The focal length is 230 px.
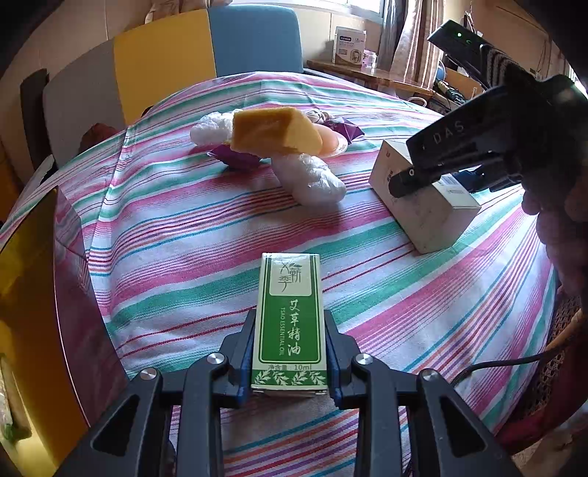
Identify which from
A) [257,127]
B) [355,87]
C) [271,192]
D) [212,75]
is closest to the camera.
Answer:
[257,127]

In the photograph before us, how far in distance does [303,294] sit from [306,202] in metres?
0.102

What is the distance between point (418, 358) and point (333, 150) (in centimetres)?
20.3

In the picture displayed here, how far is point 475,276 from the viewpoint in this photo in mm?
151

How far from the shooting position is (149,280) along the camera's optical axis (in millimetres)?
139

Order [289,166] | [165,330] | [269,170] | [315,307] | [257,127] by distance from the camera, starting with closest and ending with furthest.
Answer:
[315,307], [165,330], [257,127], [289,166], [269,170]

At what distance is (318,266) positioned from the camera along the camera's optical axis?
112 mm

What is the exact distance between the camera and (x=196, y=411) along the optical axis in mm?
49

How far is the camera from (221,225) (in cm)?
17.4

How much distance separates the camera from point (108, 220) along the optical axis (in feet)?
0.596

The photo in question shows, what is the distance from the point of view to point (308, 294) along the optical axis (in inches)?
4.05

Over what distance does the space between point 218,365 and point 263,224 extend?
4.76 inches

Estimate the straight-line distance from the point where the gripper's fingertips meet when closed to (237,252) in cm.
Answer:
5.9

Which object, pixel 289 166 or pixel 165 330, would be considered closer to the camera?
pixel 165 330

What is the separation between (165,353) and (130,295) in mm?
54

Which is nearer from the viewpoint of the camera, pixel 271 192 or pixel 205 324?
pixel 205 324

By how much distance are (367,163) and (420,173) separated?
0.415 feet

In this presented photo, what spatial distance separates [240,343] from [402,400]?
68 mm

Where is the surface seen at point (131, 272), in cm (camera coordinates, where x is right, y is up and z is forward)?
(-12.1, -1.2, 14.3)

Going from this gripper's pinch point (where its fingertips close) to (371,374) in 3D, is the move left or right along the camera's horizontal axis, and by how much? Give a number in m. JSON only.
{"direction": "right", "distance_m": 0.028}

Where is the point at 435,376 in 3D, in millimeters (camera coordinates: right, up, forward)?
(52, -43, 60)

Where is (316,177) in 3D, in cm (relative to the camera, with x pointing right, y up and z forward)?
(2.1, 6.3, 17.2)

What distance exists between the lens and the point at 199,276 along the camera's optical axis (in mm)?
145

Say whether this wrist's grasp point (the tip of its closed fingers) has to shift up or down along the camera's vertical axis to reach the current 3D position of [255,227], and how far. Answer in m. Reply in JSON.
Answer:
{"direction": "up", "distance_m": 0.057}

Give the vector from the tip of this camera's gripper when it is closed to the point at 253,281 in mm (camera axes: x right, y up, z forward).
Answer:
(-23, 18, 14)

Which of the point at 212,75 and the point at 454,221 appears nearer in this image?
the point at 454,221

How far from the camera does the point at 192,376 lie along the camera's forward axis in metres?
0.064
